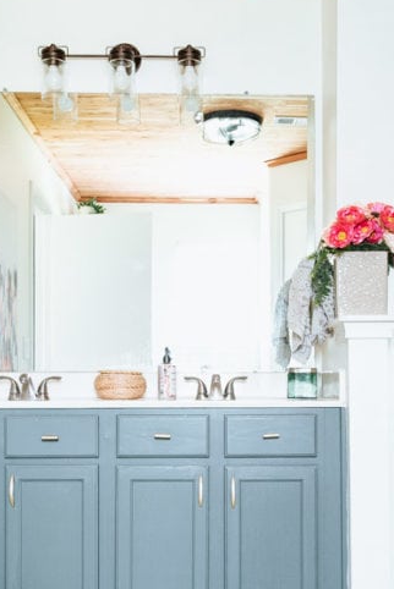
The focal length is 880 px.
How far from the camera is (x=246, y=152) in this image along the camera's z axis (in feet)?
12.2

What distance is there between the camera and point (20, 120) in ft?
12.3

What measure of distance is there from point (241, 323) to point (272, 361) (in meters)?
0.20

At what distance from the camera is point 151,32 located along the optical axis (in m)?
3.73

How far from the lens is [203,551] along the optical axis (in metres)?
2.95

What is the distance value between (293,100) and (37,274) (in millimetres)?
1272

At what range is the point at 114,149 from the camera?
3.72m

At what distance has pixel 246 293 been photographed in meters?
3.61

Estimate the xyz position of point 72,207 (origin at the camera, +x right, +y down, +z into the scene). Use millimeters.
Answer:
(-503, -351, 3675)

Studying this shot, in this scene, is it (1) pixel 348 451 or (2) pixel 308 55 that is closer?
(1) pixel 348 451

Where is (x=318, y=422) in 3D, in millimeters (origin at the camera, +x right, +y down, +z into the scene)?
(423, 445, 3007)

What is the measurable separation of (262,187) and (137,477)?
1.36 m

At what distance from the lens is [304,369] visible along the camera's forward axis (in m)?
3.30

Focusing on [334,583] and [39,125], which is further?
[39,125]

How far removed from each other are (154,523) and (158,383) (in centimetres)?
65

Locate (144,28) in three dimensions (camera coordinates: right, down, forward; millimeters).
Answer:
(-207, -1079, 3729)

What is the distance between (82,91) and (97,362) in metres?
1.11

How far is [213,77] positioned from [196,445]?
5.20 ft

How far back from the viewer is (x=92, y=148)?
146 inches

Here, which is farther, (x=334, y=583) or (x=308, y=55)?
(x=308, y=55)

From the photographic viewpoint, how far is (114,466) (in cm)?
300
